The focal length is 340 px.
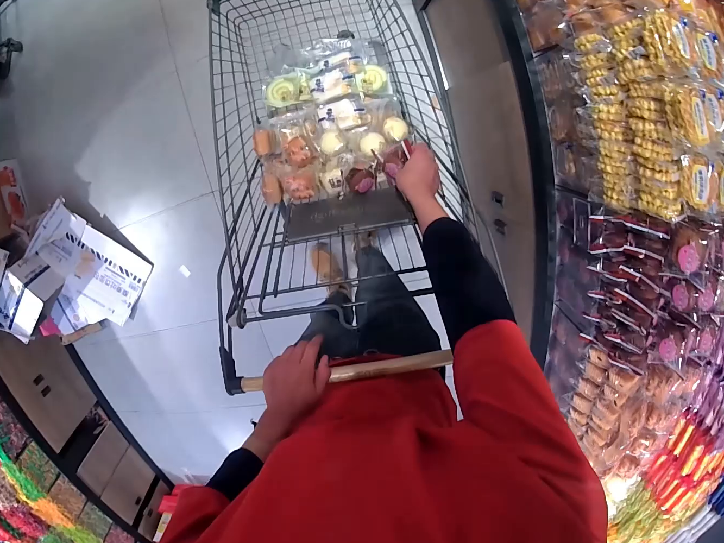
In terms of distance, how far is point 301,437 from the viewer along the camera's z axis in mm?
405

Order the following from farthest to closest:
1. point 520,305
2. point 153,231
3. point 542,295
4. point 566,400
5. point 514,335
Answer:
1. point 153,231
2. point 520,305
3. point 542,295
4. point 566,400
5. point 514,335

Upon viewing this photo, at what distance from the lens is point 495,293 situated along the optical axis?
38.7 cm

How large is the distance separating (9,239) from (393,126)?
6.134 feet

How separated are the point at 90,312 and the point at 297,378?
1.704m

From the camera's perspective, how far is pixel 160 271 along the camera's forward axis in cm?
147.2

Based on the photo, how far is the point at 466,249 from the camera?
0.431 m

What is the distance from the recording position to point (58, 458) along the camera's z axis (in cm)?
124.2

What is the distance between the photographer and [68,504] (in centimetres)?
101.3

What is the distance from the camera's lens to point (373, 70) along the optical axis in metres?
0.771

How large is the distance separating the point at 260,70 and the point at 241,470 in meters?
0.936

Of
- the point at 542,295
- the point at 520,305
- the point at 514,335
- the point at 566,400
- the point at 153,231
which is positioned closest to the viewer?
the point at 514,335

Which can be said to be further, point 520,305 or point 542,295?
point 520,305

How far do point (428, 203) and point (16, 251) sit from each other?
1.911m

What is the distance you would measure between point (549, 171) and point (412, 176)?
355mm

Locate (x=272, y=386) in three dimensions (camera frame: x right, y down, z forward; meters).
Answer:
(-0.141, 0.185, 0.503)

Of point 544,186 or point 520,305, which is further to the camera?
point 520,305

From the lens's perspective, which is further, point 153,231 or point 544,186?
point 153,231

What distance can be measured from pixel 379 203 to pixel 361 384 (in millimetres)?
426

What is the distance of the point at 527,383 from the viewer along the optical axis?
27.4cm

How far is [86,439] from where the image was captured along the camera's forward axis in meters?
1.504

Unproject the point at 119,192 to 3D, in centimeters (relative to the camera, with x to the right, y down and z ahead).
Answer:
(-118.9, -43.1, 132.7)

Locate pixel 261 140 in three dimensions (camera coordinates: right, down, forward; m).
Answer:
(-0.235, -0.325, 0.749)
